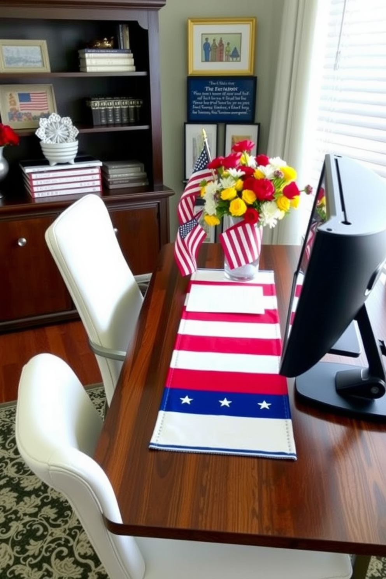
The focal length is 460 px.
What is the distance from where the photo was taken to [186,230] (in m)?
1.51

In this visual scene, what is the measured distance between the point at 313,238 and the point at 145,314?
2.31 ft

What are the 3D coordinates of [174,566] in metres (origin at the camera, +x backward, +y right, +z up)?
(-0.93, -0.04, -0.56)

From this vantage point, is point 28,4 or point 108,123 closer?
point 28,4

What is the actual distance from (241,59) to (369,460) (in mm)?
2564

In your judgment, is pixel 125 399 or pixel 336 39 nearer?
pixel 125 399

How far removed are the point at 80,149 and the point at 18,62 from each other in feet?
1.93

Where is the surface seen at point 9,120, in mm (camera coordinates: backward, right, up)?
(-2465, -977, 900)

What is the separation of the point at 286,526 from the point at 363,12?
2185 mm

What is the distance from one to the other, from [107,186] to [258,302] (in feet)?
5.19

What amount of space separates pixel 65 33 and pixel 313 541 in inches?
106

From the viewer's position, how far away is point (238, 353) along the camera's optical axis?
116 centimetres

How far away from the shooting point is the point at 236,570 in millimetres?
918

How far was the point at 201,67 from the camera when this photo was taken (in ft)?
9.17

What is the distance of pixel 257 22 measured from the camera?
2771 mm

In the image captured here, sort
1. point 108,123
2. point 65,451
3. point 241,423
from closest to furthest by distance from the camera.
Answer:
point 65,451 → point 241,423 → point 108,123

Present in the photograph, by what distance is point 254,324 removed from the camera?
1.28 m

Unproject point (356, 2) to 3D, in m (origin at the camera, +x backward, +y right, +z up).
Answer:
(-2.10, 0.74, 1.30)

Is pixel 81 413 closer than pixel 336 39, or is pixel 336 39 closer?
pixel 81 413

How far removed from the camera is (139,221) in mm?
2633

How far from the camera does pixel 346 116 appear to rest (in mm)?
2266

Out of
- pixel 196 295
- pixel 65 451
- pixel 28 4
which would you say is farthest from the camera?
pixel 28 4

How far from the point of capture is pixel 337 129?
2.34 metres
